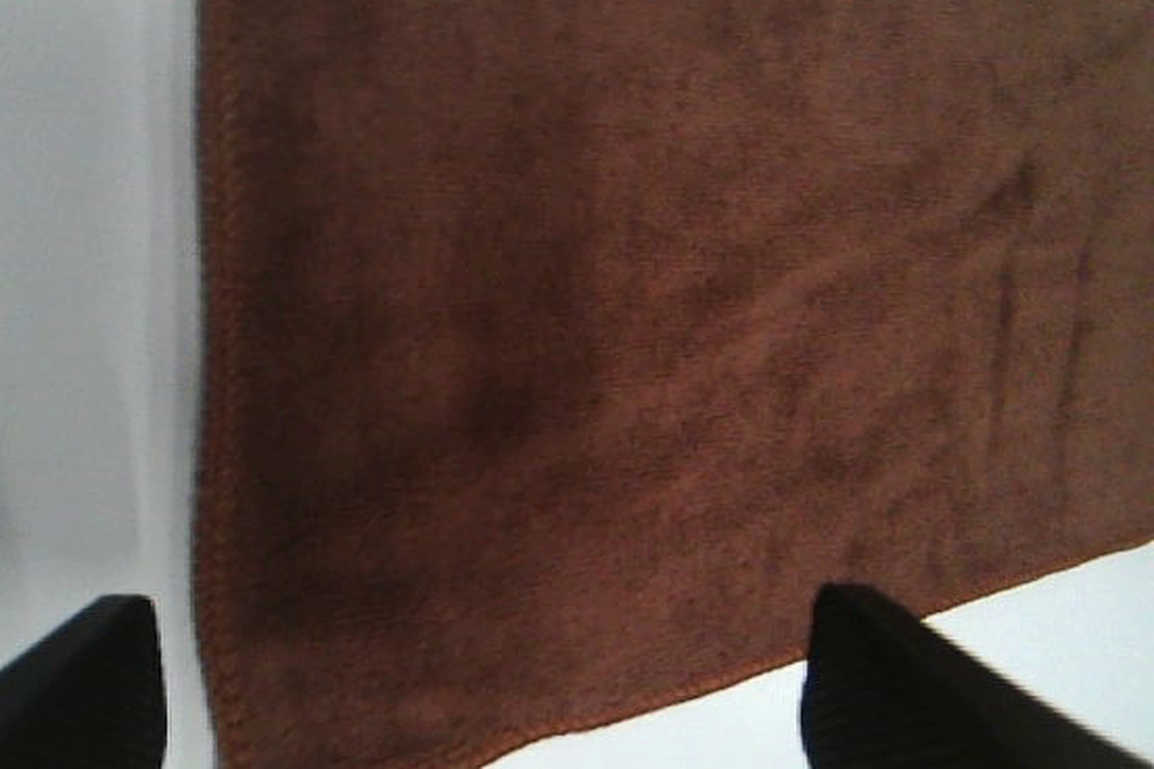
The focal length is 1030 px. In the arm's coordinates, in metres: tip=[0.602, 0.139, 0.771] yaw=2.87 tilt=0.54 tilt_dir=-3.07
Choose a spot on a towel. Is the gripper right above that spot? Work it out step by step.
Towel: pixel (653, 314)
Going straight down, the gripper lands at: (345, 558)
Gap right in the image: about 0.059 m
Gap up in the image: about 0.034 m
Image right, in the arm's axes = (cos(yaw), sin(yaw)) = (cos(2.87), sin(2.87)) = (-0.963, 0.268)
Image up, in the arm's axes = (-sin(yaw), cos(yaw)) = (-0.268, -0.963)
Move = gap right * image right + gap up * image up = 0.059 * (-0.963, 0.268) + 0.034 * (-0.268, -0.963) = (-0.066, -0.017) m
Target = tip + move = (0.602, 0.139) + (-0.066, -0.017) = (0.536, 0.122) m
Distance to move = sqrt((-0.066)^2 + (-0.017)^2) = 0.068 m
Lined up (within 0.02 m)? 0.068 >= 0.02, so no
